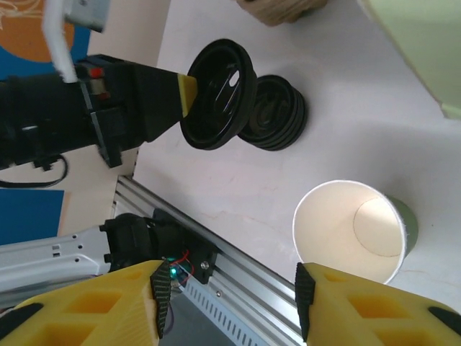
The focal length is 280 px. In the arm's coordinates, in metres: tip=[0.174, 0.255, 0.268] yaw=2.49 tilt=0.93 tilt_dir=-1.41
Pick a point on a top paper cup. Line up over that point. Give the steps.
Top paper cup: at (357, 231)
Spot straight below the gripper: (412, 230)
Offset right in the image: about -0.053 m
Offset up in the image: about -0.004 m
Image right, in the arm's axes = (cos(yaw), sin(yaw)) = (cos(2.49), sin(2.49)) = (-0.795, 0.606)
Image up, in the arm's axes = (-sin(yaw), cos(yaw)) = (-0.606, -0.795)
Move = offset right * image right + offset up * image up = -0.053 * (-0.795, 0.606) + (-0.004) * (-0.606, -0.795) = (0.045, -0.029) m
New position = tip + move = (0.174, 0.255) + (0.045, -0.029) = (0.219, 0.226) m
Length of the move = sqrt(0.045^2 + (-0.029)^2) = 0.054 m
Lined up before moving (within 0.02 m)? 0.054 >= 0.02, so no
